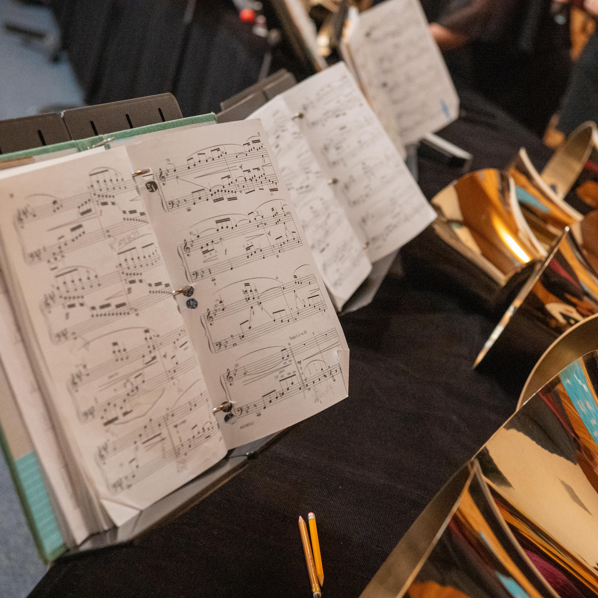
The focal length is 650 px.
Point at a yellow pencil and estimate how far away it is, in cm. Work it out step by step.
Position in the image: (316, 549)
Edges: (310, 513), (322, 584)
Size in the image = √((322 − 310)² + (584 − 513)²) = 72 px
True size ≈ 6.4 cm
Depth = focal length × true size / size in the image = 650 × 6.4 / 72 = 57.8 cm
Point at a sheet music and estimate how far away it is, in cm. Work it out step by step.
Position in the image: (106, 326)
Edges: (47, 162), (165, 494)
Size in the image = √((165 − 47)² + (494 − 162)²) = 352 px
True size ≈ 25.8 cm
Depth = focal length × true size / size in the image = 650 × 25.8 / 352 = 47.6 cm
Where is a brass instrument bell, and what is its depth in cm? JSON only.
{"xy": [558, 512], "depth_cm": 51.1}
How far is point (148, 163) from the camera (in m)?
0.508
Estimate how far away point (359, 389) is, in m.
0.738
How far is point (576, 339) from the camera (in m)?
0.675
